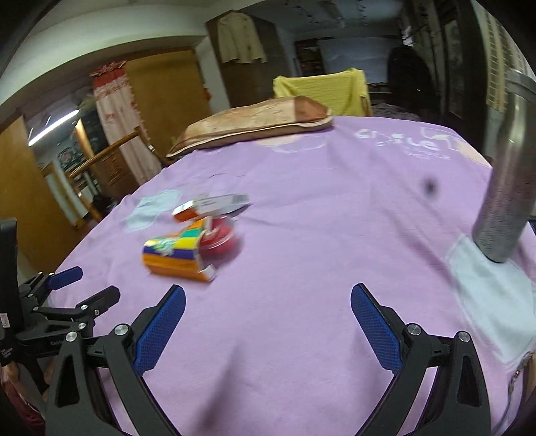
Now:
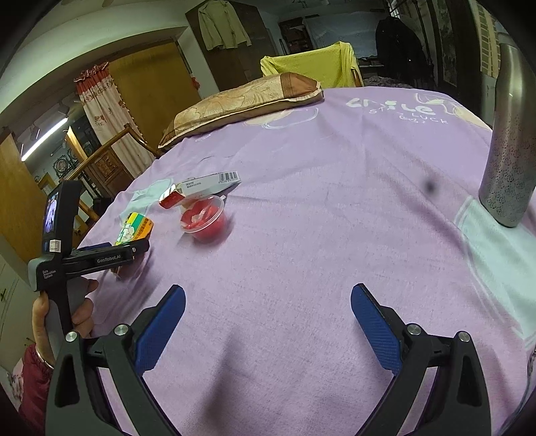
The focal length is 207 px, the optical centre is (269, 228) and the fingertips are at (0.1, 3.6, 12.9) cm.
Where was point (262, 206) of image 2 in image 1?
[272, 230]
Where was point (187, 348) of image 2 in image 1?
[191, 356]
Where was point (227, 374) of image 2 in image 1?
[231, 383]
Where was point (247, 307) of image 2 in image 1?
[254, 322]
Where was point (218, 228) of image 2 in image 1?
[229, 246]
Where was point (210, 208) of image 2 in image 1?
[222, 227]
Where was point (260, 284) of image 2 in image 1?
[267, 302]
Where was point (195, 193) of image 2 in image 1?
[209, 211]
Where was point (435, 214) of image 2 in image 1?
[429, 250]
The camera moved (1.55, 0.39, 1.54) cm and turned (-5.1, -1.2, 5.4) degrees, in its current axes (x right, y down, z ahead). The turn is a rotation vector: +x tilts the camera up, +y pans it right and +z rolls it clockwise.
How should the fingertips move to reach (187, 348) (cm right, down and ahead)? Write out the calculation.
Match in image 1: (191, 356)
Lens distortion: too large to triangulate
Estimated depth ≈ 14.3 cm
Right of the camera ≈ -6.9 cm
Down from the camera ≈ 10.1 cm
Offset = (right, down, depth) - fingertips = (-6.9, 10.1, 14.3) - (0.1, 3.6, 12.9) = (-7.0, 6.5, 1.4) cm
Between the fingers? no
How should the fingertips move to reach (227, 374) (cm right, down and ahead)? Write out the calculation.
Match in image 1: (231, 383)
Lens distortion: too large to triangulate
Estimated depth ≈ 12.0 cm
Right of the camera ≈ -3.0 cm
Down from the camera ≈ 10.5 cm
Offset = (right, down, depth) - fingertips = (-3.0, 10.5, 12.0) - (0.1, 3.6, 12.9) = (-3.1, 6.9, -0.9) cm
Between the fingers? no
